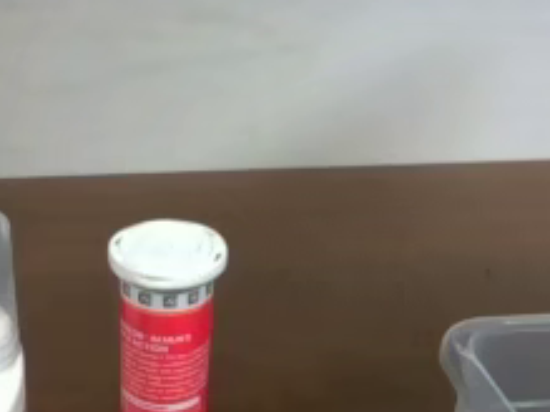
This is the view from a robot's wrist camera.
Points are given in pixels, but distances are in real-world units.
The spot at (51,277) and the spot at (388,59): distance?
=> 30.1 cm
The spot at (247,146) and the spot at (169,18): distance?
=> 11.5 cm
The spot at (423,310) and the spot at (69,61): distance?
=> 29.6 cm
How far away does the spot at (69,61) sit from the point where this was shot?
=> 57.8 cm
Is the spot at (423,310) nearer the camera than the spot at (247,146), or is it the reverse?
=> The spot at (423,310)
